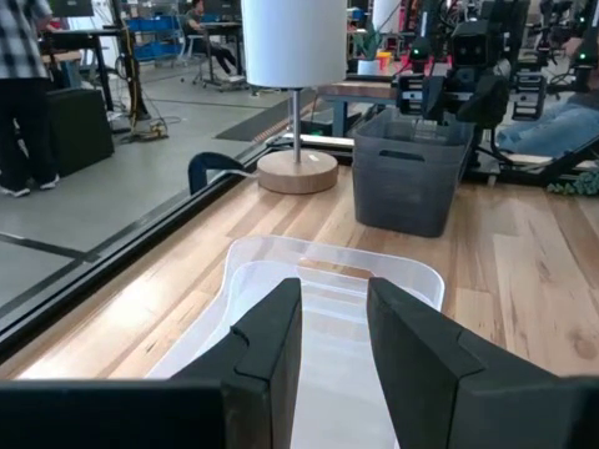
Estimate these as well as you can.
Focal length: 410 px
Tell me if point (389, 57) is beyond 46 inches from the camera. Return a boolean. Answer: True
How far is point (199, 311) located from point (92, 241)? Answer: The real-world distance between point (199, 311) and point (92, 241) is approximately 77.8 inches.
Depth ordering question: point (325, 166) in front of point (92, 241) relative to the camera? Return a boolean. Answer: True
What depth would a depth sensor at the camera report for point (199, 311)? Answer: In camera coordinates, point (199, 311) has a depth of 15.7 inches.
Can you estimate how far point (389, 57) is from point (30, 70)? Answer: From point (30, 70) to point (389, 57) it is 79.3 inches.
